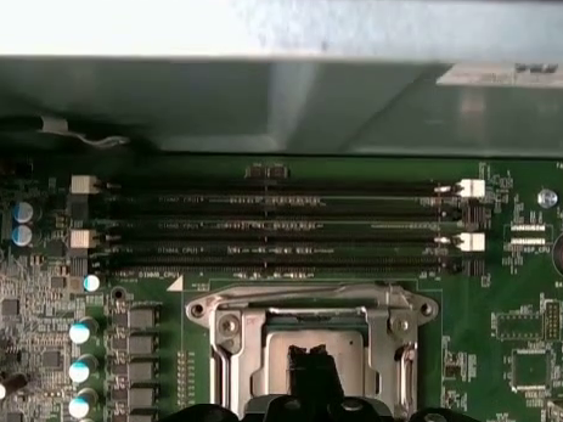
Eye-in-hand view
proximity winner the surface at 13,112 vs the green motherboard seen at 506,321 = The surface at 13,112.
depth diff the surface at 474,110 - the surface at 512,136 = -4 cm.
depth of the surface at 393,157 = 20 cm.
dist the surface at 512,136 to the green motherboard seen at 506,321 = 9 cm.
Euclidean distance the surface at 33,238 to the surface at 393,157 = 15 cm.
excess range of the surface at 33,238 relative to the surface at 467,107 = 7 cm.
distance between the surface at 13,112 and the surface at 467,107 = 13 cm.
